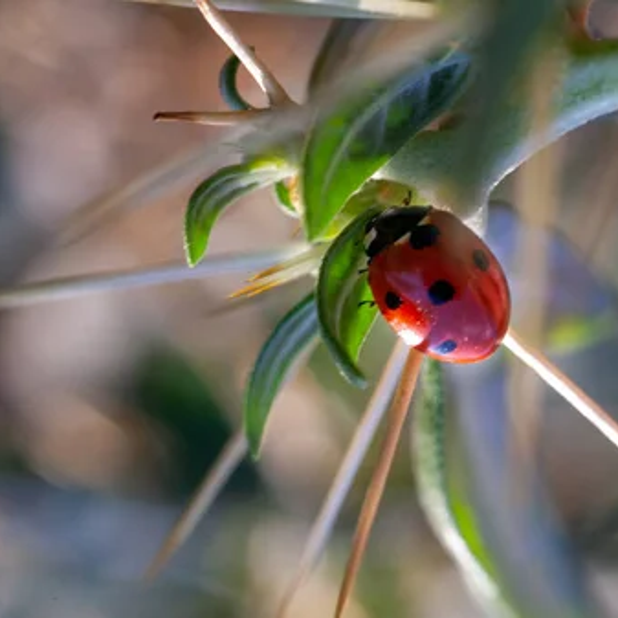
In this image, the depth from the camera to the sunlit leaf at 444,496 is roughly 7.3 cm.
